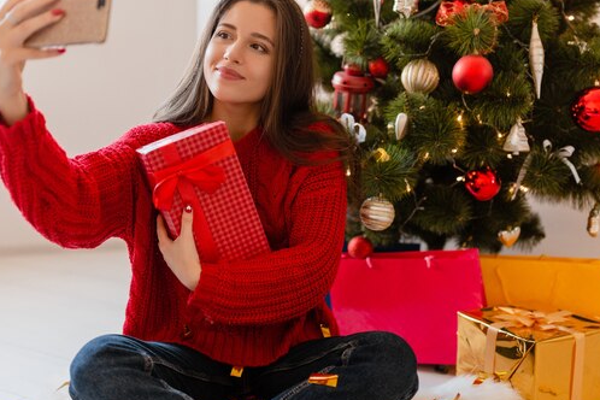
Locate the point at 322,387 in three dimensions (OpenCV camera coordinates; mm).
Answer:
(31, 258, 1111)

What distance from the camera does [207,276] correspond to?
3.59ft

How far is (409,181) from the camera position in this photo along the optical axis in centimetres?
148

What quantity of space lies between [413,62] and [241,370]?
0.65m

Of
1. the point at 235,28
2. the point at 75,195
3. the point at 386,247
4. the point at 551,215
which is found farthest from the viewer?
the point at 551,215

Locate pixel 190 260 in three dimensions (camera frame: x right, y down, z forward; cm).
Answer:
(-15, 8, 110)

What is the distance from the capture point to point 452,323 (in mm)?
1543

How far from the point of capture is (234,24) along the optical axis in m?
1.25

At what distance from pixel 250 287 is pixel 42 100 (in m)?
1.60

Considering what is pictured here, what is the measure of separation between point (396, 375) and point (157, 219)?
407mm

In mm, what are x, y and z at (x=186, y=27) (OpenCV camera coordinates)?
(-383, -582, 2686)

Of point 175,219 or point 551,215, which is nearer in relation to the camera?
point 175,219

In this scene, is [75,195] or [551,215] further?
[551,215]

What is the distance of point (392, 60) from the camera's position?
1585 mm

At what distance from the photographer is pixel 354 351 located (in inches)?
45.7

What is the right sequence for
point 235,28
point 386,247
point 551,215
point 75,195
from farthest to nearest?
1. point 551,215
2. point 386,247
3. point 235,28
4. point 75,195

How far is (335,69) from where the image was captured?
1723 mm

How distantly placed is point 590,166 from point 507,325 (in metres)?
0.51

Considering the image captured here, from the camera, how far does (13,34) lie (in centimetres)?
87

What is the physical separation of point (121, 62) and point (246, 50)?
1.44 meters

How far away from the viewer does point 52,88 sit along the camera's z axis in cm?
248

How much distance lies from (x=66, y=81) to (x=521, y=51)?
1.52 metres

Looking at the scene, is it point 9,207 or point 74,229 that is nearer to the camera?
point 74,229
